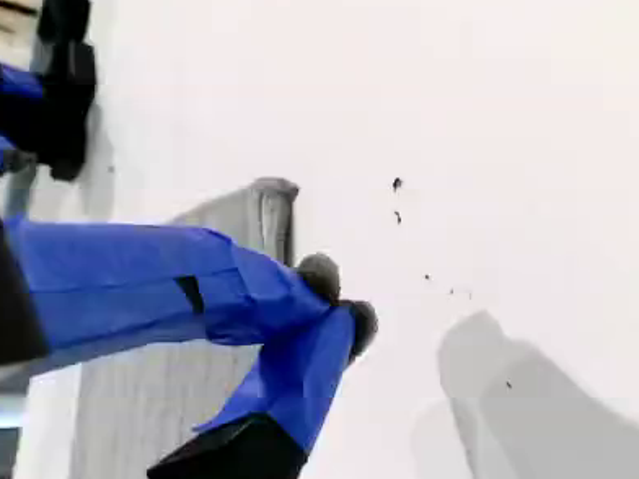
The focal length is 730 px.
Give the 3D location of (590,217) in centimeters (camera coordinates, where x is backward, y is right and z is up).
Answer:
(-12.3, 4.7, 0.4)

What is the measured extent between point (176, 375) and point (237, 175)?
0.279 feet

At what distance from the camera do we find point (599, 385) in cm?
11.7

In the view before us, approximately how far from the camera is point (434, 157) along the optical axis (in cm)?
16.8

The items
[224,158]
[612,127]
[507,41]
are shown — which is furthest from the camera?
[224,158]

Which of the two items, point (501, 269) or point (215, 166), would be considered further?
point (215, 166)

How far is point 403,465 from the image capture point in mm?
161

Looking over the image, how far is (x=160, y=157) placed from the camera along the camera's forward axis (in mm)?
391

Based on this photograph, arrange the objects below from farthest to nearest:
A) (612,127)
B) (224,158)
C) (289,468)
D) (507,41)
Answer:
(224,158) → (507,41) → (612,127) → (289,468)

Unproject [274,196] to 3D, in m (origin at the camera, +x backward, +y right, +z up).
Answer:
(-0.240, -0.014, 0.014)

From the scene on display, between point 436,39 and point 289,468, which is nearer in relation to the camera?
point 289,468

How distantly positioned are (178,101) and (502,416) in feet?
0.913

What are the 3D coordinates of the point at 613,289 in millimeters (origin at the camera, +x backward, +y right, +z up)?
(-117, 48, -8)

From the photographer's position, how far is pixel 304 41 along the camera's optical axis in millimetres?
246

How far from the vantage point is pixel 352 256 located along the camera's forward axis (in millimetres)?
195

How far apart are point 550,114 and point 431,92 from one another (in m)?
0.043

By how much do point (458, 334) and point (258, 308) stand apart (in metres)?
0.055

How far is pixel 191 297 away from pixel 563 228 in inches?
2.68

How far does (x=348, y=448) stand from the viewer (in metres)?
0.182

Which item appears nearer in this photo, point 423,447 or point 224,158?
point 423,447

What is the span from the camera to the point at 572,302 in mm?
125

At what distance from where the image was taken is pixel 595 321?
0.119 meters

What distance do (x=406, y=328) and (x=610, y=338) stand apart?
0.193ft
